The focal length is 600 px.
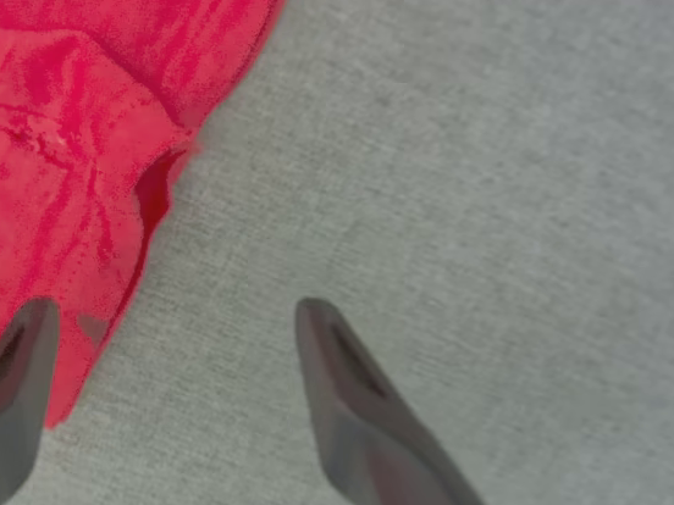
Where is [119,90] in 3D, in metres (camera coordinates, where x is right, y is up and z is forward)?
(-0.048, 0.037, 0.127)

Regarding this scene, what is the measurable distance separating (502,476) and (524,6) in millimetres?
126

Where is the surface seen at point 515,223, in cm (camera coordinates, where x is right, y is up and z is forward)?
(4.4, 0.7, 17.0)

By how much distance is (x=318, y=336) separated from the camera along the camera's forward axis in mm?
99

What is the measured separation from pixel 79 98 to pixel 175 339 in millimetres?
66

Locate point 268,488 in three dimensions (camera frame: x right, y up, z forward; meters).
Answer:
(-0.019, -0.068, 0.171)

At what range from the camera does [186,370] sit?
15.5 centimetres

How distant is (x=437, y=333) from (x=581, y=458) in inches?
2.41

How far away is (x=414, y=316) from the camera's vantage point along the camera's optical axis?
16.8 centimetres

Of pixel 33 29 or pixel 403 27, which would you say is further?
pixel 403 27

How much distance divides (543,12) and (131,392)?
0.139 m

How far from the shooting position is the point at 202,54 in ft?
0.446

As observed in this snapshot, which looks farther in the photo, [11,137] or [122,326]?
[122,326]

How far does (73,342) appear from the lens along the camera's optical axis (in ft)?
0.461

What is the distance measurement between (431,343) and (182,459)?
0.075m

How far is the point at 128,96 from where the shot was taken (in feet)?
0.419

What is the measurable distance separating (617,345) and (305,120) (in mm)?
107

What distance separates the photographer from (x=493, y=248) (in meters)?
0.170

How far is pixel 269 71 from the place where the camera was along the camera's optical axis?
0.144 meters

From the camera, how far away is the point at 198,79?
13.7cm

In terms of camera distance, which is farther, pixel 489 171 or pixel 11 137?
pixel 489 171
